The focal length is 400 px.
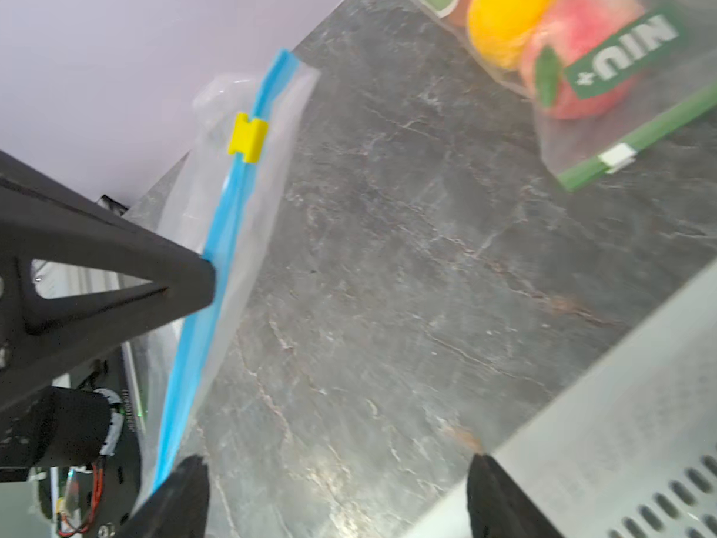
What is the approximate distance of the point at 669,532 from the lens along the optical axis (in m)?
0.21

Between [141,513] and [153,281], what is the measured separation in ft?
0.25

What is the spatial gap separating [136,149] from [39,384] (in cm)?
50.2

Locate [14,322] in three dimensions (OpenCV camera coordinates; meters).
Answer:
(-0.095, 0.014, 0.103)

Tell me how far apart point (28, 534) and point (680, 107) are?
0.61m

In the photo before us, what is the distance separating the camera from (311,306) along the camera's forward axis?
0.34 m

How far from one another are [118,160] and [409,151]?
16.31 inches

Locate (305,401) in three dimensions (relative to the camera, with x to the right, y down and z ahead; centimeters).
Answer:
(-4.2, 9.6, 31.2)

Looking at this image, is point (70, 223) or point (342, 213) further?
point (342, 213)

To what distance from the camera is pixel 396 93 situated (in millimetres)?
387

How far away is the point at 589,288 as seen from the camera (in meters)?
0.26

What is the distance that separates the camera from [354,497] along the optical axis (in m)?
0.27

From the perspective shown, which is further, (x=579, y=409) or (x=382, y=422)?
(x=382, y=422)

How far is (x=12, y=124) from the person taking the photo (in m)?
0.44

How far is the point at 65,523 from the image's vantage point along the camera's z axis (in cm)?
34.1

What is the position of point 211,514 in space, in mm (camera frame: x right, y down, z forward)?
(-117, 180, 310)

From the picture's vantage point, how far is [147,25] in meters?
0.44

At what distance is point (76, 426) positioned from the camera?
1.090ft

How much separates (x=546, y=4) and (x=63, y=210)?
30.5cm

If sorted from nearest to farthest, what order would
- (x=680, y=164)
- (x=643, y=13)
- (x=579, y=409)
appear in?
(x=579, y=409), (x=643, y=13), (x=680, y=164)

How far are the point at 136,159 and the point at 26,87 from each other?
13.7cm

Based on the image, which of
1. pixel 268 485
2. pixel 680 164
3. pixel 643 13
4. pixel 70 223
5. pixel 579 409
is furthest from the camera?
pixel 268 485

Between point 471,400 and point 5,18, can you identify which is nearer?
point 471,400
